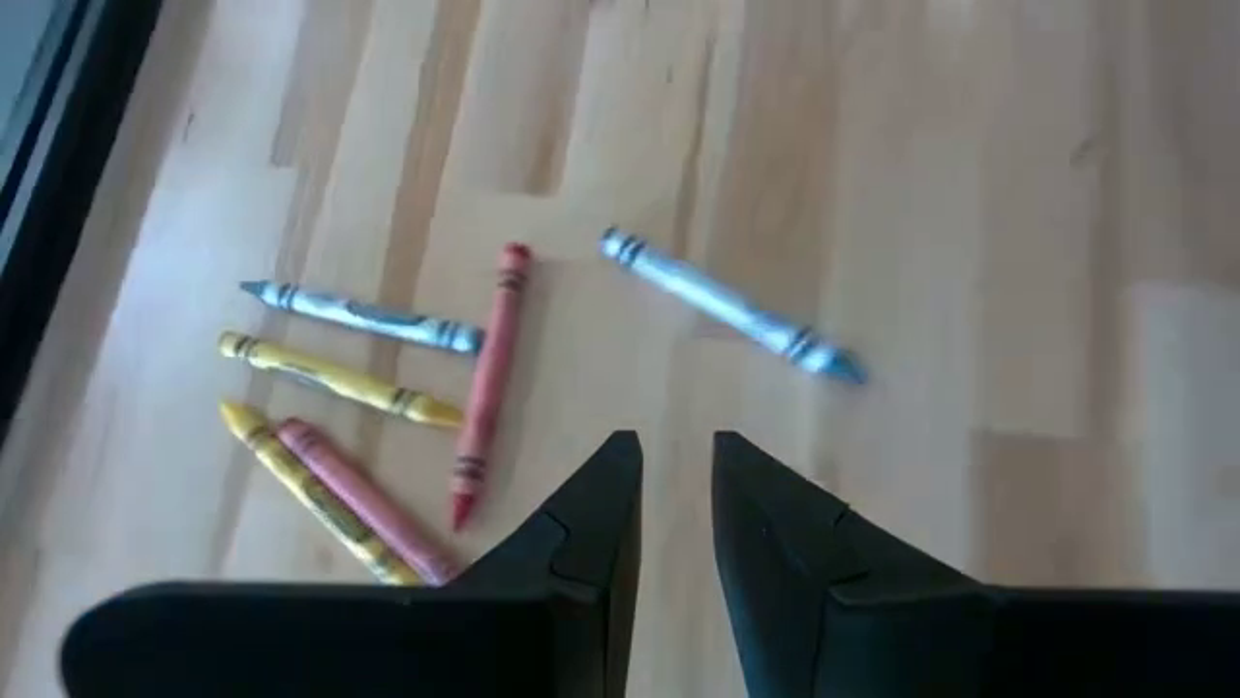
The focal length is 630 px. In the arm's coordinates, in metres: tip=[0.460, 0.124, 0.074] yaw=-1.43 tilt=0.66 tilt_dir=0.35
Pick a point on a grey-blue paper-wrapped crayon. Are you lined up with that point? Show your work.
Grey-blue paper-wrapped crayon: at (789, 338)
Going straight down, the gripper lands at: (704, 496)
Gap right in the picture ≈ 0.028 m
Gap up in the picture ≈ 0.046 m
Picture right, in the arm's axes = (cos(yaw), sin(yaw)) = (cos(-1.43), sin(-1.43)) = (0.140, -0.990)
Picture up, in the arm's axes = (-sin(yaw), cos(yaw)) = (0.990, 0.140)
Move = gap right × picture right + gap up × picture up = 0.028 × (0.140, -0.990) + 0.046 × (0.990, 0.140) = (0.049, -0.021) m
Goal = tip + move = (0.460, 0.124) + (0.049, -0.021) = (0.509, 0.103) m
Distance to move = √(0.049² + (-0.021)²) = 0.053 m
Lined up (within 0.02 m)? 0.053 ≥ 0.02, so no
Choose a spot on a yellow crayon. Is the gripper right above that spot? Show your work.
Yellow crayon: at (407, 404)
Going straight down, the gripper lands at: (704, 496)
Gap right in the picture ≈ -0.092 m
Gap up in the picture ≈ 0.029 m
Picture right, in the arm's axes = (cos(yaw), sin(yaw)) = (cos(-1.43), sin(-1.43)) = (0.140, -0.990)
Picture up, in the arm's axes = (-sin(yaw), cos(yaw)) = (0.990, 0.140)
Move = gap right × picture right + gap up × picture up = -0.092 × (0.140, -0.990) + 0.029 × (0.990, 0.140) = (0.016, 0.095) m
Goal = tip + move = (0.460, 0.124) + (0.016, 0.095) = (0.476, 0.219) m
Distance to move = √(0.016² + 0.095²) = 0.096 m
Lined up (within 0.02 m)? 0.096 ≥ 0.02, so no
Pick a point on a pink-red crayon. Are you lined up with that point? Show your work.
Pink-red crayon: at (475, 437)
Going straight down, the gripper lands at: (704, 496)
Gap right in the picture ≈ -0.069 m
Gap up in the picture ≈ 0.019 m
Picture right, in the arm's axes = (cos(yaw), sin(yaw)) = (cos(-1.43), sin(-1.43)) = (0.140, -0.990)
Picture up, in the arm's axes = (-sin(yaw), cos(yaw)) = (0.990, 0.140)
Move = gap right × picture right + gap up × picture up = -0.069 × (0.140, -0.990) + 0.019 × (0.990, 0.140) = (0.009, 0.071) m
Goal = tip + move = (0.460, 0.124) + (0.009, 0.071) = (0.469, 0.195) m
Distance to move = √(0.009² + 0.071²) = 0.072 m
Lined up (within 0.02 m)? 0.072 ≥ 0.02, so no
